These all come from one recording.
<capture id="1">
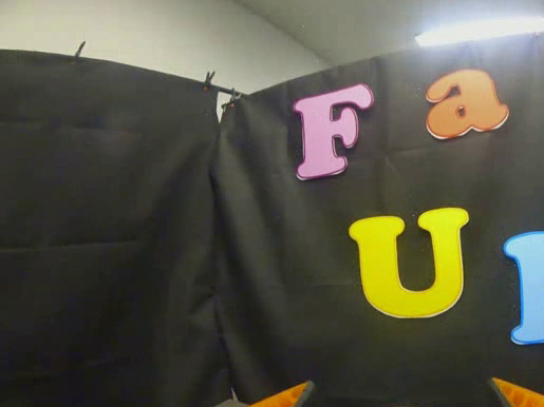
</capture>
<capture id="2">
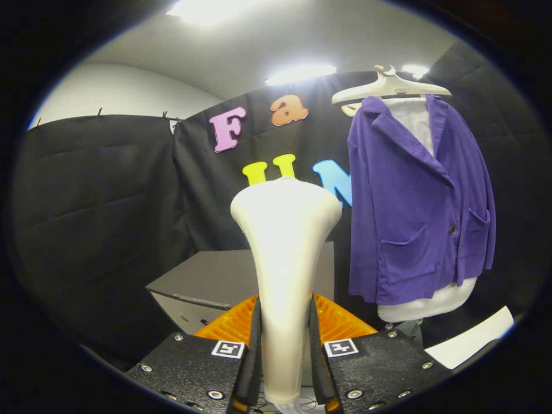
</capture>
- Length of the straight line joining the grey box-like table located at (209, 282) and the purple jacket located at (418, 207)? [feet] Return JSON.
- {"estimate_ft": 1.9}
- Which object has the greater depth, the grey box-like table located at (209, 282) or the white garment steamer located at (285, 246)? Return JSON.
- {"estimate": "grey box-like table"}
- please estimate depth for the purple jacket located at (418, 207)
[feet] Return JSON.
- {"estimate_ft": 1.1}
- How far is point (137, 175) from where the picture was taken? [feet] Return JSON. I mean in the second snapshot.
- {"estimate_ft": 3.0}
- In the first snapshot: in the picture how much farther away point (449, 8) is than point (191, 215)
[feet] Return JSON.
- {"estimate_ft": 2.7}
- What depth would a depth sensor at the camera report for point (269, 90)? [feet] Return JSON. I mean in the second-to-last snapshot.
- {"estimate_ft": 4.0}
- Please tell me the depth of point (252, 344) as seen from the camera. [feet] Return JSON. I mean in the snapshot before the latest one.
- {"estimate_ft": 3.3}
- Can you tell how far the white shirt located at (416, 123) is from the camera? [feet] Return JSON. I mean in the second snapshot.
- {"estimate_ft": 1.1}
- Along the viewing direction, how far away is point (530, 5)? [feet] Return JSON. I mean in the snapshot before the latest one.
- {"estimate_ft": 5.4}
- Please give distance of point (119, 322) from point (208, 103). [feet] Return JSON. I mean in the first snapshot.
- {"estimate_ft": 3.1}
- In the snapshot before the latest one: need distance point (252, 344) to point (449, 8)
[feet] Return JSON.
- {"estimate_ft": 8.9}
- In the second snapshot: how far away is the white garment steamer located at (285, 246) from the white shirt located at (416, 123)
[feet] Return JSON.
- {"estimate_ft": 1.5}
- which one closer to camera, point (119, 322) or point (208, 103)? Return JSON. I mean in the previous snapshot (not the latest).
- {"estimate": "point (119, 322)"}
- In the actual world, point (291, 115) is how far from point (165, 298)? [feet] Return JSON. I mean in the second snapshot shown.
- {"estimate_ft": 3.8}
